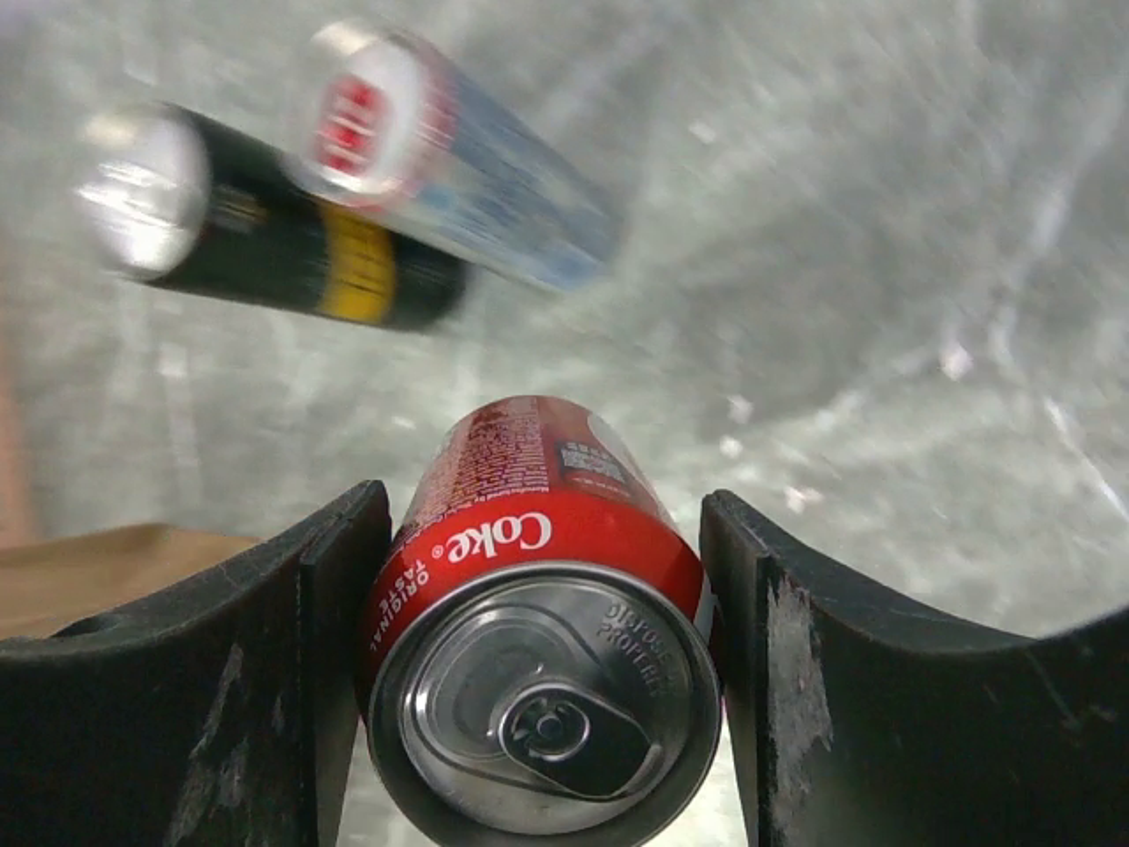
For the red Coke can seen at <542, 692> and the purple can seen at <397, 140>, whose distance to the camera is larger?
The purple can, it's more distant.
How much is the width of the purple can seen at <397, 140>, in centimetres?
Something like 4.7 cm.
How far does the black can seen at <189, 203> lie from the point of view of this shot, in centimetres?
20.1 cm, roughly.
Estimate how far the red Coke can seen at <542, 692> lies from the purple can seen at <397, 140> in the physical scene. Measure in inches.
Approximately 5.9 in.
